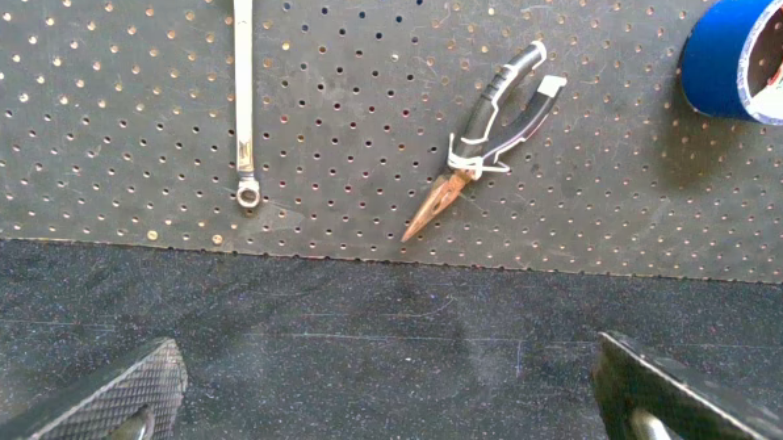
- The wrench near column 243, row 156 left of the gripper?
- Yes.
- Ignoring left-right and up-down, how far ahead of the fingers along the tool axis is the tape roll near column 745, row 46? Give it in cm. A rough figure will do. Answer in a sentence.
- Along where the gripper points, the separation between its tips and the tape roll near column 745, row 46 is 23 cm.
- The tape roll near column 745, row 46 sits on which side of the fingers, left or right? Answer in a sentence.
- The tape roll near column 745, row 46 is positioned to the gripper's right.
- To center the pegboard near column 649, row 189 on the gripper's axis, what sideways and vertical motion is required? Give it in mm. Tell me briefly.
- Shift 228 mm right and 75 mm down.
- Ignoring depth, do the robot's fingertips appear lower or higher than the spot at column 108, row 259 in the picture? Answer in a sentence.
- In the picture, the robot's fingertips appear lower than the spot at column 108, row 259.
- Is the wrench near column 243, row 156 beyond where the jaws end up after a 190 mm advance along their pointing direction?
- Yes.
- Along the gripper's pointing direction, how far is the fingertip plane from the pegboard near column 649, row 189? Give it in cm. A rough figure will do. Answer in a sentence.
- Counting only the direction the gripper points, the pegboard near column 649, row 189 is ahead of the jaw tips by 27 cm.
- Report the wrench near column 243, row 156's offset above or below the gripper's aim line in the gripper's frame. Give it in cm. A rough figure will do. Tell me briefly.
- Move 4 cm down.
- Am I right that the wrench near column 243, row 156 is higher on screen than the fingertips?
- Yes.
